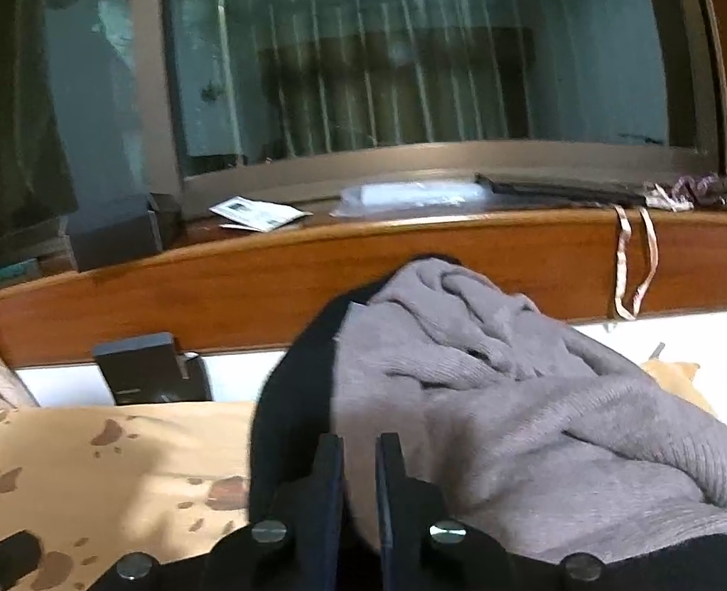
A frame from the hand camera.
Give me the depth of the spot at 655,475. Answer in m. ~0.137 m
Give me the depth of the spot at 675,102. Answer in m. ~0.433 m
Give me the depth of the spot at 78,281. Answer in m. ~0.410 m
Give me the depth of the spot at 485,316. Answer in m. ~0.257 m
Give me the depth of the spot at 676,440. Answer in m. ~0.150 m
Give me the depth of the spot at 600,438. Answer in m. ~0.163 m
